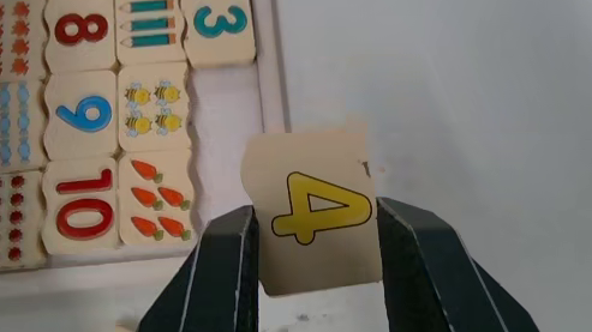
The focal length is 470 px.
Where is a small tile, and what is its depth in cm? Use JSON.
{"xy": [81, 100], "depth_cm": 18.2}
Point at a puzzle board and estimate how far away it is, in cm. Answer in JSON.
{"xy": [65, 22], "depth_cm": 18.8}
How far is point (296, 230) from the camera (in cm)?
9.9
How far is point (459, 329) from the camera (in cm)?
6.2
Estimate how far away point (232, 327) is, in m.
0.065
